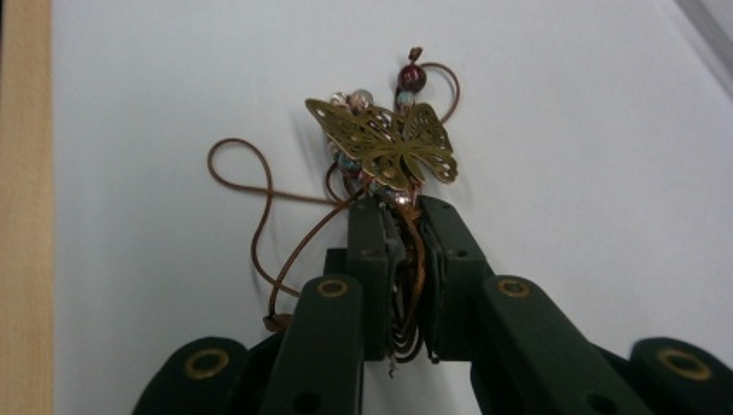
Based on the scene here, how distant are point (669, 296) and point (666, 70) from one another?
3.50 inches

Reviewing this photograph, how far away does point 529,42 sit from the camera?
0.147 meters

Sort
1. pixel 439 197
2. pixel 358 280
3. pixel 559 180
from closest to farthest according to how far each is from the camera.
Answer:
pixel 358 280 → pixel 439 197 → pixel 559 180

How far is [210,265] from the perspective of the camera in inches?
4.48

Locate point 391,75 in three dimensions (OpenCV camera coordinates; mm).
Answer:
(10, -49, 139)

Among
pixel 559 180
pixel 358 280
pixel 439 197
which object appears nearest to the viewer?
pixel 358 280

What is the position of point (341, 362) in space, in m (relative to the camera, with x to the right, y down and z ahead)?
(-0.004, 0.023, 0.055)

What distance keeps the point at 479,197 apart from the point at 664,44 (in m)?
0.106

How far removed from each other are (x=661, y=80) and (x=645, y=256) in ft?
0.239

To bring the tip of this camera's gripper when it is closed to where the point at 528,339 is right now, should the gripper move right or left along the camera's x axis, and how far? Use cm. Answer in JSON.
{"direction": "right", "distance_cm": 1.7}

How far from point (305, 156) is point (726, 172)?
14.8cm

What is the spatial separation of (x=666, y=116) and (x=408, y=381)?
133 millimetres

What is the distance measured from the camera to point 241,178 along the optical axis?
123 mm

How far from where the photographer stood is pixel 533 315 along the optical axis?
0.065 meters

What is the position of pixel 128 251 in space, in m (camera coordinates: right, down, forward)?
(-0.072, 0.014, 0.114)

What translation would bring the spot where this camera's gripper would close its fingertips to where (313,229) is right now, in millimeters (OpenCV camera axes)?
(-25, 0, 6)

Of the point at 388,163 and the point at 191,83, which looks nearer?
the point at 388,163

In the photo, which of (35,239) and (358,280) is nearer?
(358,280)

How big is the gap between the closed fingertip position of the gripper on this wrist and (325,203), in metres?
0.022

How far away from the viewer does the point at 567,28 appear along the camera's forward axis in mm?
150

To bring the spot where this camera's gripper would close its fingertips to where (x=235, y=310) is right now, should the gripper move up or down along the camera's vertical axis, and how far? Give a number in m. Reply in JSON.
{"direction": "down", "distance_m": 0.024}

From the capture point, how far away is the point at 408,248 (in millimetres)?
91

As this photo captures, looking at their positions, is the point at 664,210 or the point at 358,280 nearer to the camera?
the point at 358,280

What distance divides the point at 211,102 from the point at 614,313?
0.148m

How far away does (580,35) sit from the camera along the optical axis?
0.149 m

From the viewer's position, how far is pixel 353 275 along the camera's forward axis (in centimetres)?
7.8

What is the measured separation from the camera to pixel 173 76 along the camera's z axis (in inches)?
5.29
